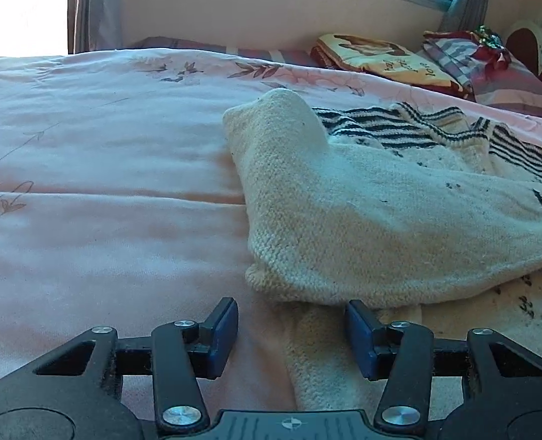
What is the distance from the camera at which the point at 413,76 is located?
1292 millimetres

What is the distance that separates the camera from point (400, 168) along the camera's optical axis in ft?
0.775

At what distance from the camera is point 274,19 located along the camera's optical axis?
67.33 inches

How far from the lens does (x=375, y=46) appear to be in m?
1.591

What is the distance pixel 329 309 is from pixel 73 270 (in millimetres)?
123

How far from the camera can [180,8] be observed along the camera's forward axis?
64.02 inches

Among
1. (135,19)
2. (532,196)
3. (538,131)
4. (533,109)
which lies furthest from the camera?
(135,19)

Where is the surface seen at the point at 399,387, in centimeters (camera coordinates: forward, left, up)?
(7.0, -2.7, -3.6)

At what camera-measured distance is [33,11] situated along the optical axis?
1.992 m

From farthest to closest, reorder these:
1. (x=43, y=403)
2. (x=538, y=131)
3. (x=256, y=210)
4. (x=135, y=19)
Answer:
(x=135, y=19), (x=538, y=131), (x=256, y=210), (x=43, y=403)

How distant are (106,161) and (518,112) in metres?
1.568

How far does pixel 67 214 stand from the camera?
0.193 meters

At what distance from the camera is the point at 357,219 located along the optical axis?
0.571 ft

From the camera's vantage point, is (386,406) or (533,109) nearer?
(386,406)

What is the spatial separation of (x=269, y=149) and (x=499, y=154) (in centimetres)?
28.6

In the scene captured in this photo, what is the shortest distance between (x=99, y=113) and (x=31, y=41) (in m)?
2.746

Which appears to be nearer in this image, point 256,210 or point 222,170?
point 256,210

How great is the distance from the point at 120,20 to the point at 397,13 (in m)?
1.472

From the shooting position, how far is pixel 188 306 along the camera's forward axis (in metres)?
0.159

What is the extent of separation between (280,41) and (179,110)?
1.678 metres

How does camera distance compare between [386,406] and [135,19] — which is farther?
[135,19]

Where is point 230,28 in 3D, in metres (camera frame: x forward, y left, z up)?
(1.713, 0.217, 0.969)

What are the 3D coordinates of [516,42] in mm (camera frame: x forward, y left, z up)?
(1667, -1432, 1056)
